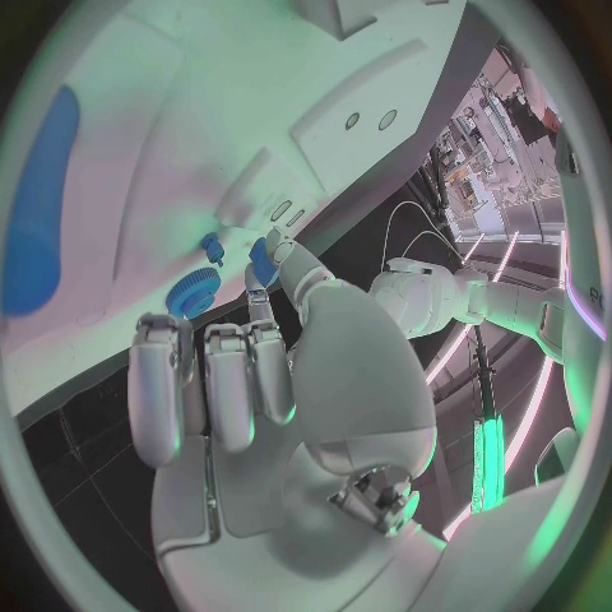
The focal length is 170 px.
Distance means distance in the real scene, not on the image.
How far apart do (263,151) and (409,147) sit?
28.0 cm

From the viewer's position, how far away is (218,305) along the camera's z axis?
30.0 cm

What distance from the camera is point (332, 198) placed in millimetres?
227

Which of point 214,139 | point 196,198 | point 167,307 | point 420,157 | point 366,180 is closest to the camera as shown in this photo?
point 214,139

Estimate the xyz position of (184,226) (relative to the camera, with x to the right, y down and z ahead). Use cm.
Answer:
(-7.5, -4.1, 9.2)

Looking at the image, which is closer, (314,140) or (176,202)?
(176,202)

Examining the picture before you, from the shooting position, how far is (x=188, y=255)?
12.0 centimetres

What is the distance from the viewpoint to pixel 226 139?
6.5 cm

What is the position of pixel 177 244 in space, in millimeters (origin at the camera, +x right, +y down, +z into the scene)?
(-86, -34, 100)

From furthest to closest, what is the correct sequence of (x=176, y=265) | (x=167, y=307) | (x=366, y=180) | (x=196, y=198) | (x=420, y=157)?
(x=420, y=157) > (x=366, y=180) > (x=167, y=307) > (x=176, y=265) > (x=196, y=198)

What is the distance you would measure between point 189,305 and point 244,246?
0.078 meters

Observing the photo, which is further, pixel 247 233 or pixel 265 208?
pixel 247 233

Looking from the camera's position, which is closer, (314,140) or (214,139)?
(214,139)

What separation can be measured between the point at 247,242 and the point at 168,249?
95mm

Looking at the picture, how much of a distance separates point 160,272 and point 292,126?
0.124m

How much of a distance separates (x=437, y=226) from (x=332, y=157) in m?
0.688

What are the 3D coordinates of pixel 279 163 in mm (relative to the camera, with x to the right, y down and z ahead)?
(-14, -77, 102)

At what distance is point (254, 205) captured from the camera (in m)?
0.119

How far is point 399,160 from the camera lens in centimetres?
24.2

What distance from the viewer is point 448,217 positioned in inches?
19.83

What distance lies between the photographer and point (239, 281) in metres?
0.270

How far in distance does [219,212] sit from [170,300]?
92 mm

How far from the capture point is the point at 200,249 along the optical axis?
0.415ft
